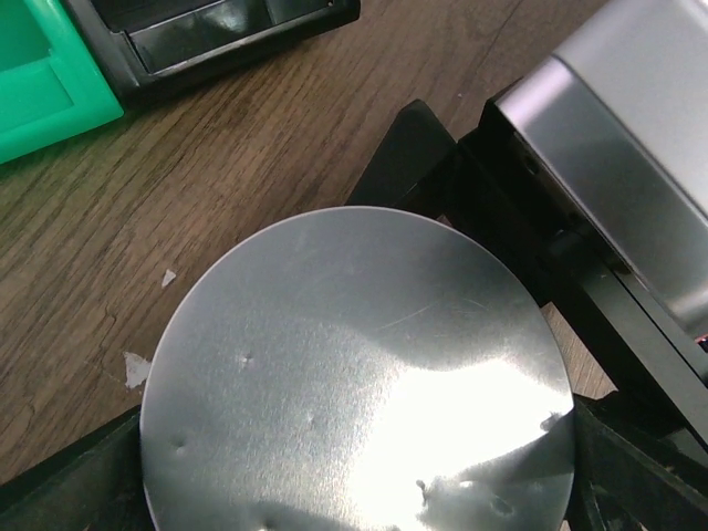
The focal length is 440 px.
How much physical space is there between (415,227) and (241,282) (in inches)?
1.47

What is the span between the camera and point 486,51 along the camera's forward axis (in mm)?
244

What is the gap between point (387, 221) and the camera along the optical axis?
3.59 inches

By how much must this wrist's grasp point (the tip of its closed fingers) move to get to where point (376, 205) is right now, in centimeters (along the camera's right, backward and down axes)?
(0.5, -2.8, -5.3)

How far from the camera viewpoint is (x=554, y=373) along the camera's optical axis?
0.08 meters

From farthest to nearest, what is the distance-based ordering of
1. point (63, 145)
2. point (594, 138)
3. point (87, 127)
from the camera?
point (63, 145), point (87, 127), point (594, 138)

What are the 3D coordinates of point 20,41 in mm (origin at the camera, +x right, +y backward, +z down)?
(-143, -182, -97)

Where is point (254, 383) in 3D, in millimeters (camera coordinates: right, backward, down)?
(-19, -81, 21)

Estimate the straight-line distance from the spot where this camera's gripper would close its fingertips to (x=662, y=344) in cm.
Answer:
7.3

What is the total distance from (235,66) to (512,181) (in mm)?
149

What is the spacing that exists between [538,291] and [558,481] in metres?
0.06

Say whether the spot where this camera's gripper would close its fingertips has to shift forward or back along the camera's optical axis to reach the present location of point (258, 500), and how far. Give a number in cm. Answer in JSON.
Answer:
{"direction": "back", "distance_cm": 2.0}

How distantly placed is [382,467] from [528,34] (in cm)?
26.1

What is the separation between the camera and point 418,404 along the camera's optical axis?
0.08 metres

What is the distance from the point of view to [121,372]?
17.7cm

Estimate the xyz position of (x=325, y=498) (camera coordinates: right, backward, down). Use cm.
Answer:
(-0.6, -7.6, 4.1)

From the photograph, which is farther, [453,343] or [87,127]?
[87,127]

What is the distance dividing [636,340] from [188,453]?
100 mm

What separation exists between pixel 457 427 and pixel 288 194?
0.15 m

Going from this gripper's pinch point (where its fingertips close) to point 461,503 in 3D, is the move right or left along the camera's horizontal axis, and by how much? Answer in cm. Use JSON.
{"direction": "right", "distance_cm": 1.8}

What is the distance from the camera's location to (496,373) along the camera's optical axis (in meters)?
0.08

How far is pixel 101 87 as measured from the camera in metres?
0.18

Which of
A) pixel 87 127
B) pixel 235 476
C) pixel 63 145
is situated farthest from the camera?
pixel 63 145

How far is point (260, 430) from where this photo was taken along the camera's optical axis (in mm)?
79

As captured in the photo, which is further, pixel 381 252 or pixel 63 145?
pixel 63 145

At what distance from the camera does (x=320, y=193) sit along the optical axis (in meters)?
0.21

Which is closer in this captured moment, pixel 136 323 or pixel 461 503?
pixel 461 503
